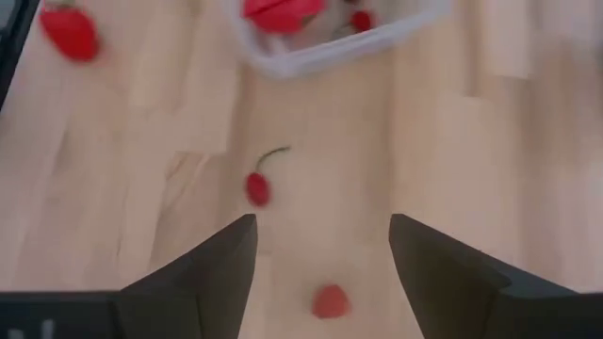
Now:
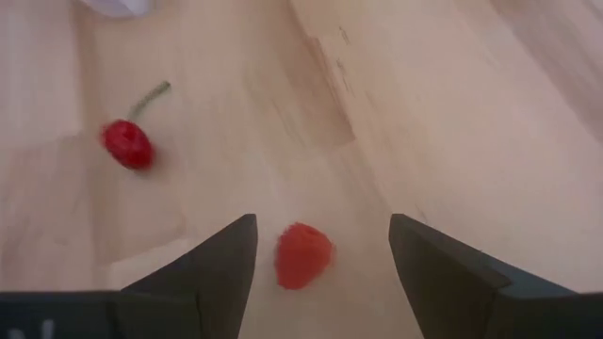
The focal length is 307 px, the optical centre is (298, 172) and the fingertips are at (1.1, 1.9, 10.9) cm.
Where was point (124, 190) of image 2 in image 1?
[242, 211]
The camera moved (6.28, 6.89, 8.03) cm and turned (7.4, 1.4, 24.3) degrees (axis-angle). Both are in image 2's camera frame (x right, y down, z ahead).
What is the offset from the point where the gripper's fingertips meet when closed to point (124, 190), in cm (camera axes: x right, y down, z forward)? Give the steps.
In image 1: (242, 211)
Lens distortion: small
Corrected for the turn = (242, 211) rotated by (-7.4, -1.4, -24.3) degrees = (263, 273)
Disparity in x = 263 - 124 = 139 px
Pixels from centre = 263 - 298 = -35 px
Depth = (focal length * move right - pixels from centre * move ahead) / disparity = (307 * 6.28 - (-35) * 8.03) / 139 = (1927.96 - (-281.05)) / 139 = 2209.01 / 139 = 15.9 cm
Right of the camera = (x - centre x) * depth / focal length = (124 - 298) * 15.9 / 307 = -9.0 cm
Down from the camera = (y - centre y) * depth / focal length = (190 - 172) * 15.9 / 307 = 0.9 cm
From the fingertips = (right, down, depth) - fingertips = (-9.0, 0.9, 15.9) - (1.1, 1.9, 10.9) = (-10.1, -1.0, 5.0) cm
Between the fingers? no
